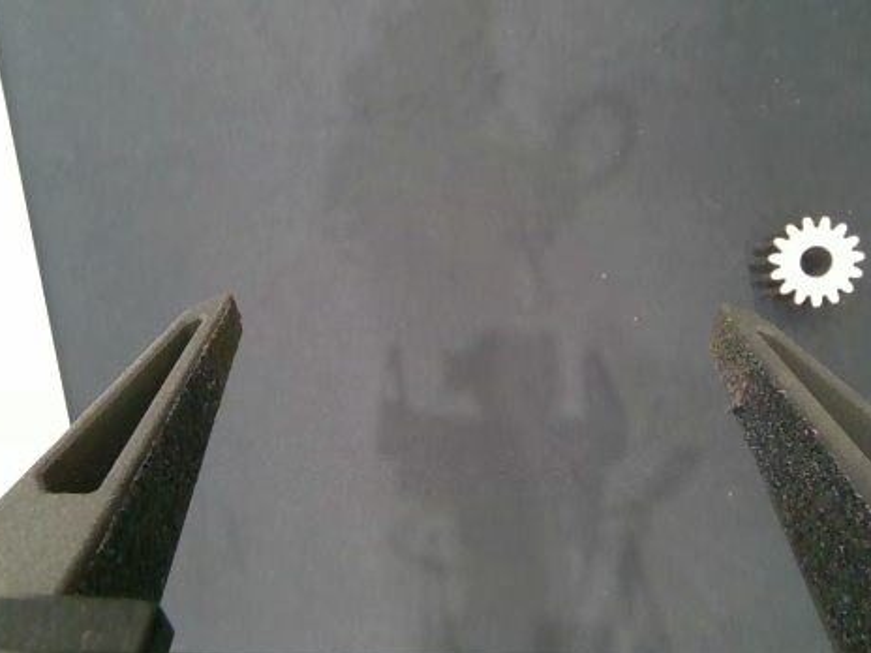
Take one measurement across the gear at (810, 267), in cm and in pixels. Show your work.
Real span: about 4.1 cm
Opposite edges: (783, 294), (846, 232)
Apparent span = sqrt((846 - 783)^2 + (294 - 232)^2) = 88 px
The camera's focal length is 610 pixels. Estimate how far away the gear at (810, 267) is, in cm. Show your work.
Distance from the camera = focal length * real span / apparent span = 610 * 4.1 / 88 = 28.4 cm
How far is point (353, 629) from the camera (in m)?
0.349
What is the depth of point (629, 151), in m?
0.322
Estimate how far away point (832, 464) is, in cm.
8.6
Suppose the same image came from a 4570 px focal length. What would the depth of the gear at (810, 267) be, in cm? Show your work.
Distance from the camera = focal length * real span / apparent span = 4570 * 4.1 / 88 = 212.9 cm
